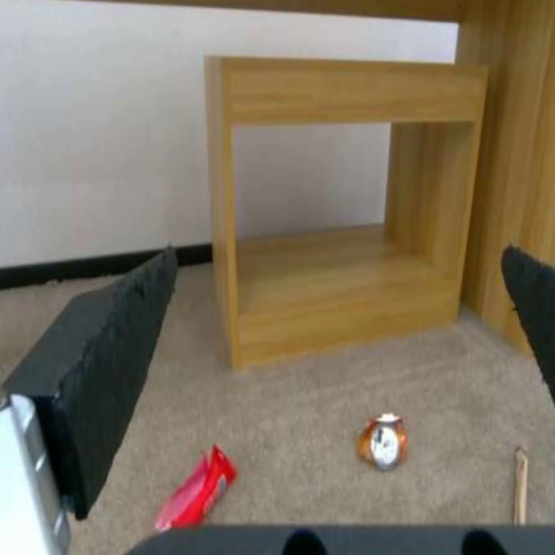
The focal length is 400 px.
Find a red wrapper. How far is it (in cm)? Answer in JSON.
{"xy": [197, 486], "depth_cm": 59.3}
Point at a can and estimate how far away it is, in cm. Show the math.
Position in the image: (383, 441)
Edges: (358, 441), (406, 441)
Span in pixels = 406 - 358 = 48 px
Physical span ~ 8.4 cm
Depth = focal length * physical span / span in pixels = 400 * 8.4 / 48 = 70.0 cm
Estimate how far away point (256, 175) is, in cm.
127.2
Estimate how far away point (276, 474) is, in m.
0.67
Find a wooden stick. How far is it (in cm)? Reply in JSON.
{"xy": [521, 483], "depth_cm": 65.3}
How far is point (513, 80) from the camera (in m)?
0.89
